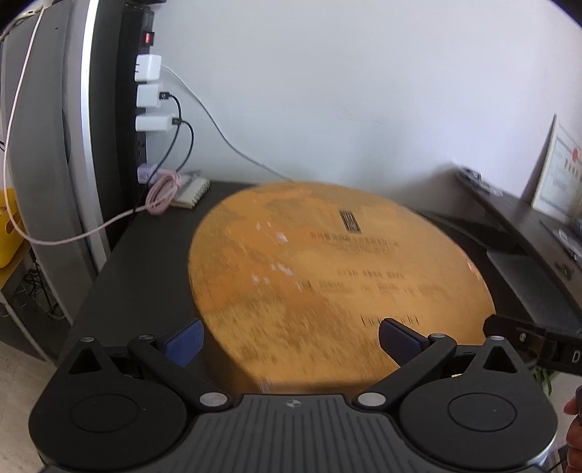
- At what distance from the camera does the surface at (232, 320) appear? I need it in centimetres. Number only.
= 20.1
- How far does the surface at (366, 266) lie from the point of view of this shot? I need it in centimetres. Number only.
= 28.0
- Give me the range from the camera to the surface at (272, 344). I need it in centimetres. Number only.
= 19.1
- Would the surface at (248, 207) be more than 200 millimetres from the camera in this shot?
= Yes
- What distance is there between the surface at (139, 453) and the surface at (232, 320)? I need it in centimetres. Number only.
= 16.6
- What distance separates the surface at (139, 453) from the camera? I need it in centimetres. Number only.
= 3.6
